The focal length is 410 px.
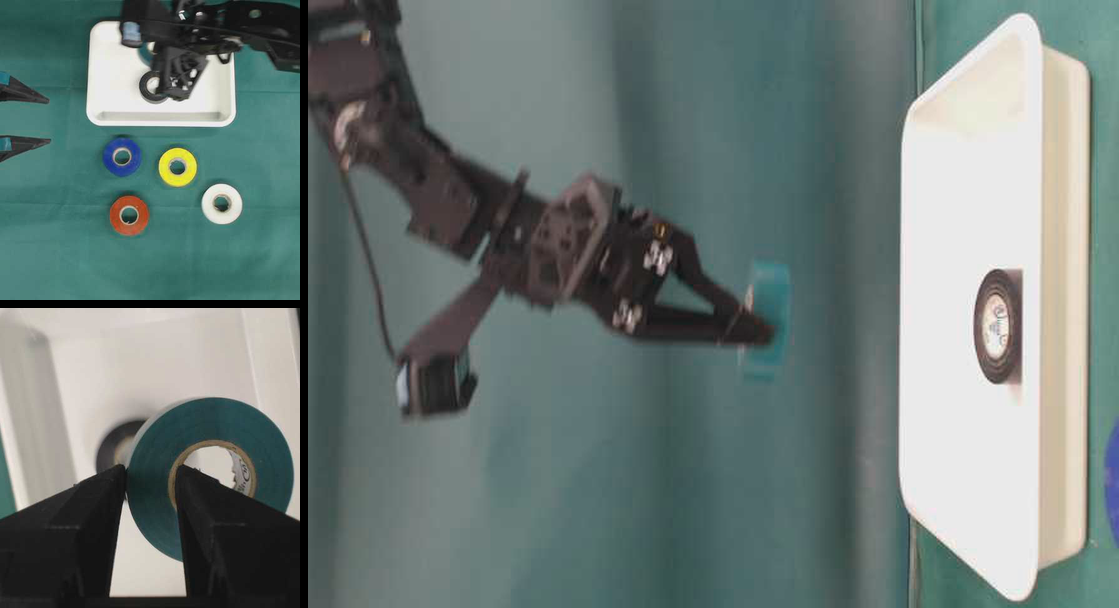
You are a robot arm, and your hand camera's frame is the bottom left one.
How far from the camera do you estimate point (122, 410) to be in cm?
32.3

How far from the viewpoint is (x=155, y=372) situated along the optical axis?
12.84 inches

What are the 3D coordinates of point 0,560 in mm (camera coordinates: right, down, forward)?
(-29, 20, 79)

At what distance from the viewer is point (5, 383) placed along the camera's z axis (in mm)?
275

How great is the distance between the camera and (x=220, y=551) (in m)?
0.08

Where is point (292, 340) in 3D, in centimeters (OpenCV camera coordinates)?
(10.5, -8.7, 30.1)

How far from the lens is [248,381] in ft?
1.10

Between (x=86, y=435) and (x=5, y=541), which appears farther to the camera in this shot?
(x=86, y=435)

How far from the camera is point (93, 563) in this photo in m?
0.11

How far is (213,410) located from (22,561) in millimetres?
95

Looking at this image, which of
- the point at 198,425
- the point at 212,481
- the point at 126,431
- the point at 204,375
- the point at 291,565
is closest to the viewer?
the point at 291,565

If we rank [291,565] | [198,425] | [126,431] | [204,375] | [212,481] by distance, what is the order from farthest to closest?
[204,375] > [126,431] > [198,425] > [212,481] > [291,565]

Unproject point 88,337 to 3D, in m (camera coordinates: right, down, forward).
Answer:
(-0.048, -0.094, 0.318)

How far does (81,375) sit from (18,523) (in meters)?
0.24

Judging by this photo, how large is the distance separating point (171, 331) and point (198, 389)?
51mm

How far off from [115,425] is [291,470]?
18.8 centimetres

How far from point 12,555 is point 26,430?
0.725 feet

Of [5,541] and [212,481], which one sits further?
[212,481]

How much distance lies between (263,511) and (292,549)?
0.02 meters

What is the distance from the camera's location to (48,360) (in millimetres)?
314

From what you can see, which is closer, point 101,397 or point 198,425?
point 198,425

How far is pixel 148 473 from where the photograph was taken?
15.0 cm

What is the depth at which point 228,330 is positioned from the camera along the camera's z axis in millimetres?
333
